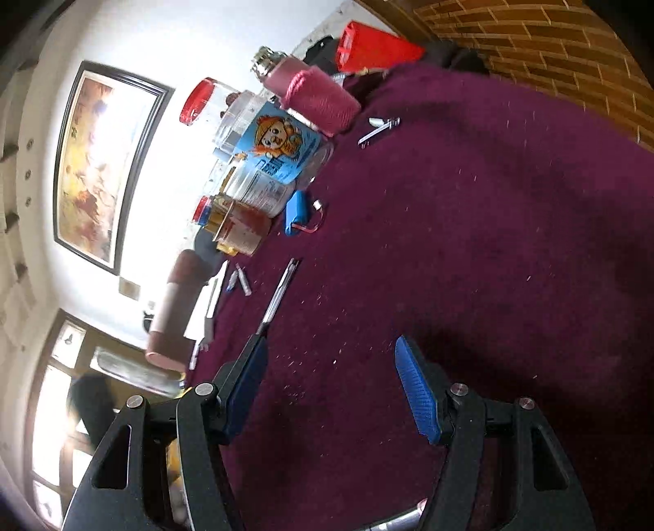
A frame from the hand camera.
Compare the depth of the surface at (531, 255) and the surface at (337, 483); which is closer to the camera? The surface at (531, 255)
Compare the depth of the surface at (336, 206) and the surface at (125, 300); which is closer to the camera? The surface at (336, 206)
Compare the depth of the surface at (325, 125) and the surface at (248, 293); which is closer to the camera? The surface at (325, 125)
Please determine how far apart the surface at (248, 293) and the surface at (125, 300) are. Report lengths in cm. Around 282.8 centimeters
